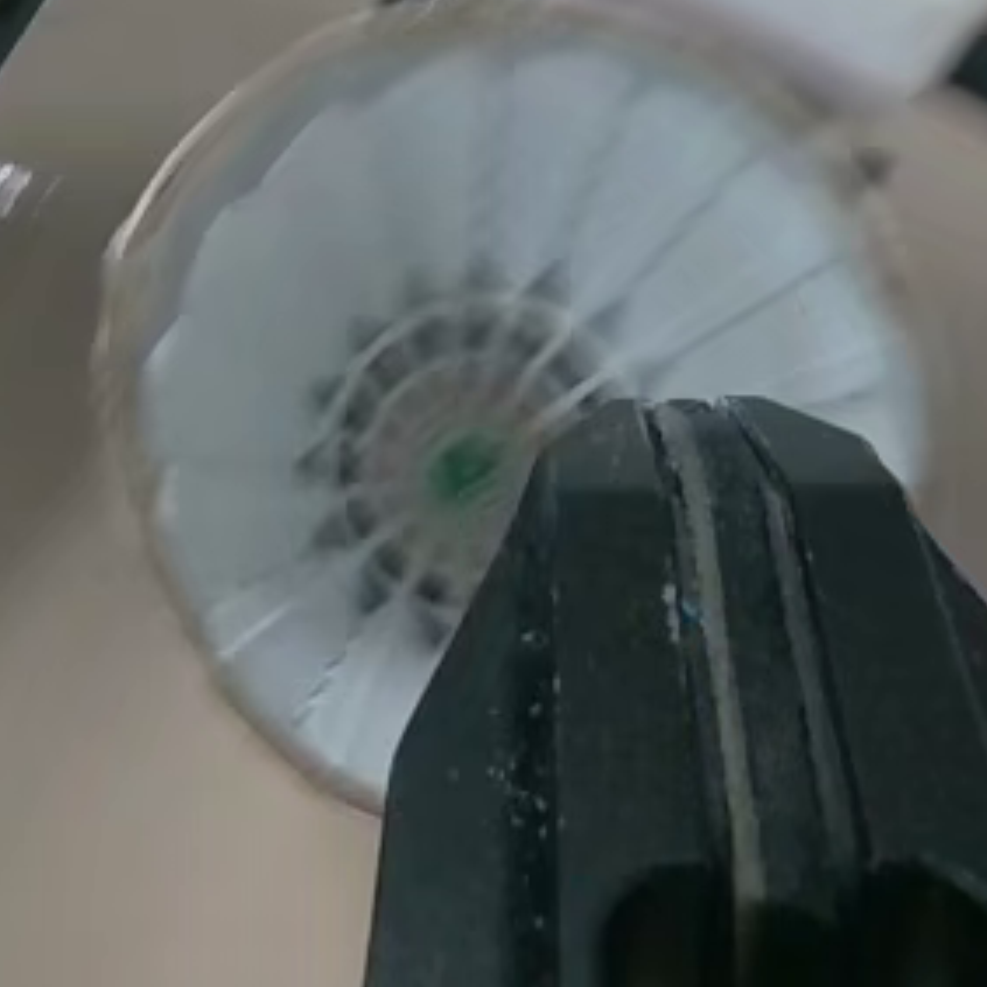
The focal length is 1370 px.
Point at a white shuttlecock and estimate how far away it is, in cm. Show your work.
Location: (488, 211)
Endpoints: (153, 537), (817, 141)
Size in the image = √((817 − 153)² + (537 − 141)²) = 773 px
True size ≈ 7.1 cm
Depth = focal length × true size / size in the image = 1370 × 7.1 / 773 = 12.6 cm
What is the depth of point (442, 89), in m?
0.124
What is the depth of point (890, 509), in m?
0.074
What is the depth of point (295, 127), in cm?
12.1
